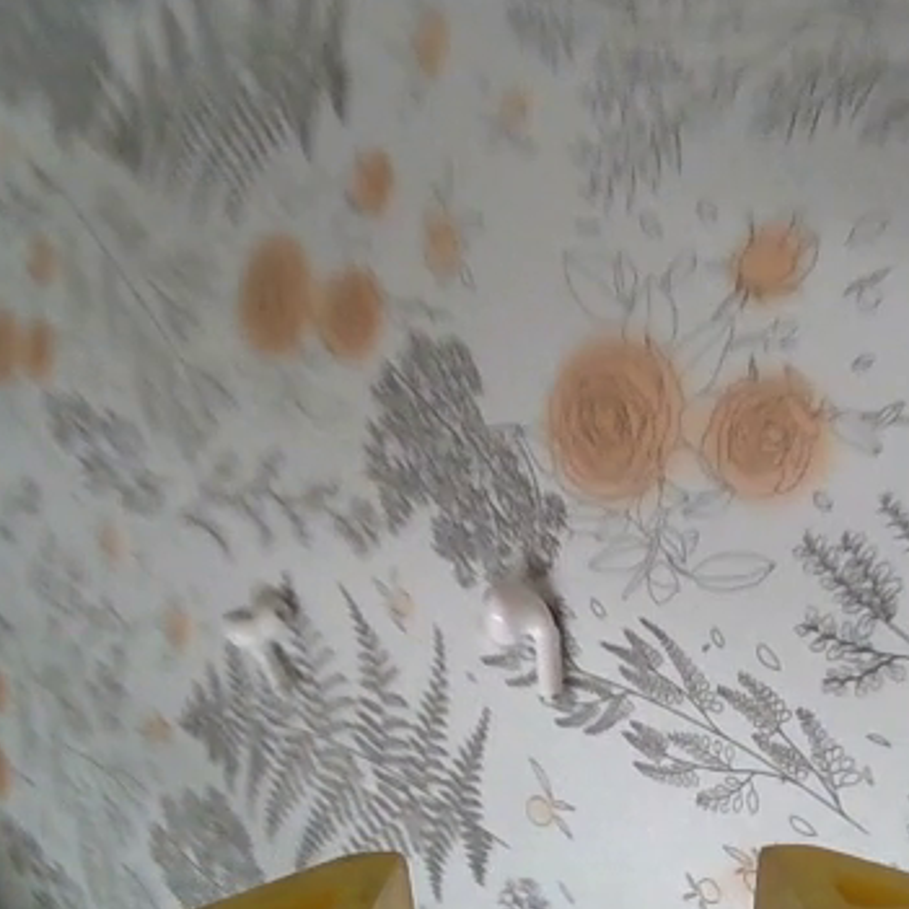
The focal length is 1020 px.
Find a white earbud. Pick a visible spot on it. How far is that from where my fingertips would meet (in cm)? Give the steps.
Where the fingertips would meet: at (584, 894), depth: about 9.3 cm
White earbud: at (516, 612), depth: about 25.7 cm
Forward = object depth - fingertip depth = 25.7 - 9.3 = 16.4 cm
Right of the fingertips: about -1.5 cm
Down from the fingertips: about -0.9 cm
Total distance = sqrt(forward^2 + right^2 + down^2) = sqrt(16.4^2 + (-1.5)^2 + (-0.9)^2) = 16.5 cm
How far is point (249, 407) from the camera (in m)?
0.345
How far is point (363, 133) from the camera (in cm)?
30.6
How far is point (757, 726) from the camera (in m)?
0.226
